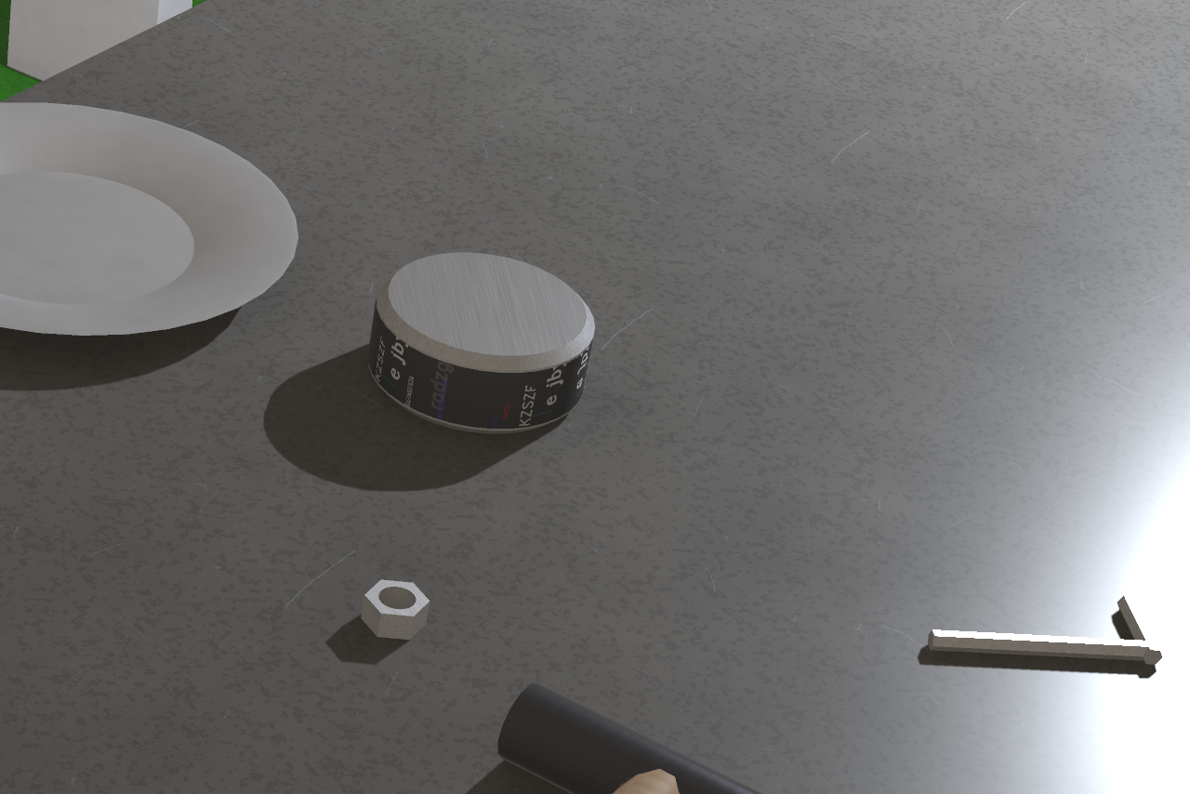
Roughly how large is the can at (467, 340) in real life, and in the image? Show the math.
Real size ~ 8.3 cm
Endpoints: (372, 322), (587, 363)
Size in the image = sqrt((587 - 372)**2 + (363 - 322)**2) = 219 px
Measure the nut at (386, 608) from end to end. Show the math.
Real size ~ 2.2 cm
Endpoints: (363, 606), (427, 612)
Size in the image = sqrt((427 - 363)**2 + (612 - 606)**2) = 64 px
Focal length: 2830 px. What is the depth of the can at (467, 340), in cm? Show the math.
Depth = focal length * real size / size in the image = 2830 * 8.3 / 219 = 107.3 cm
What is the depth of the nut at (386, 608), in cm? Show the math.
Depth = focal length * real size / size in the image = 2830 * 2.2 / 64 = 97.3 cm
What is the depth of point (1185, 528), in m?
1.100
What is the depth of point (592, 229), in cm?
122.8
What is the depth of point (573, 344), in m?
1.074
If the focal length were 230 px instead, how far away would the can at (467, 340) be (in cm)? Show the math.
Depth = focal length * real size / size in the image = 230 * 8.3 / 219 = 8.7 cm
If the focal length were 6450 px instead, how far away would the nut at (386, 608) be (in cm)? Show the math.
Depth = focal length * real size / size in the image = 6450 * 2.2 / 64 = 221.7 cm
